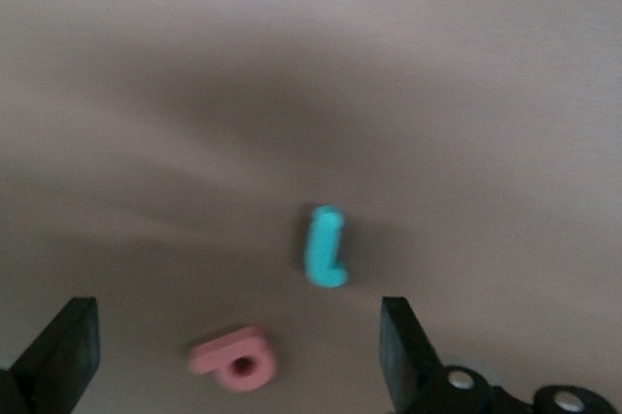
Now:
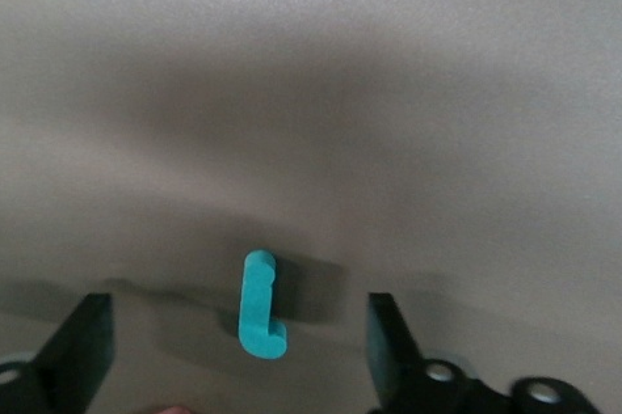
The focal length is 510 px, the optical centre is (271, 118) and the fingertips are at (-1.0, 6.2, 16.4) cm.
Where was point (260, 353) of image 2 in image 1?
[323, 282]
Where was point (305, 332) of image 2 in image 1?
[359, 267]
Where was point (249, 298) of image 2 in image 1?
[318, 239]
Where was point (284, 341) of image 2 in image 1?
[344, 273]
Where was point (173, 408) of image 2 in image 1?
[250, 325]
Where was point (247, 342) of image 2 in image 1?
[312, 274]
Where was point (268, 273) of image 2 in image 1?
[333, 221]
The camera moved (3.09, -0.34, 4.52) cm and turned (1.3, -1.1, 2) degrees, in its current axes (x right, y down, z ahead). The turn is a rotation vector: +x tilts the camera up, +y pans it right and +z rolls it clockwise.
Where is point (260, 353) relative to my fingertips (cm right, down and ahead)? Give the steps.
In image 1: (323, 282)
Lens distortion: small
Without the rotation = (323, 282) rotated by (-1.3, 1.1, -2) degrees = (339, 293)
Shift in x = 339 - 260 = 79 px
Pixels from centre = 339 - 271 = 68 px
Depth = (focal length * move right - pixels from centre * move ahead) / shift = (510 * 3.09 - 68 * 4.52) / 79 = (1575.9 - 307.36) / 79 = 1268.54 / 79 = 16.1 cm
Right of the camera = (x - centre x) * depth / focal length = (260 - 271) * 16.1 / 510 = -0.3 cm
Down from the camera = (y - centre y) * depth / focal length = (353 - 118) * 16.1 / 510 = 7.4 cm
Offset = (right, down, depth) - fingertips = (-0.3, 7.4, 16.1) - (-1.0, 6.2, 16.4) = (0.7, 1.2, -0.3) cm
Between the fingers? maybe
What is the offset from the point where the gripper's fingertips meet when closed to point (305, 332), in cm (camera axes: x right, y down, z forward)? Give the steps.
In image 1: (359, 267)
Lens distortion: small
Without the rotation = (359, 267) rotated by (-1.3, 1.1, -2) degrees = (375, 277)
Shift in x = 375 - 305 = 70 px
Pixels from centre = 375 - 271 = 104 px
Depth = (focal length * move right - pixels from centre * move ahead) / shift = (510 * 3.09 - 104 * 4.52) / 70 = (1575.9 - 470.08) / 70 = 1105.82 / 70 = 15.8 cm
Right of the camera = (x - centre x) * depth / focal length = (305 - 271) * 15.8 / 510 = 1.1 cm
Down from the camera = (y - centre y) * depth / focal length = (332 - 118) * 15.8 / 510 = 6.6 cm
Offset = (right, down, depth) - fingertips = (1.1, 6.6, 15.8) - (-1.0, 6.2, 16.4) = (2.1, 0.4, -0.6) cm
Between the fingers? maybe
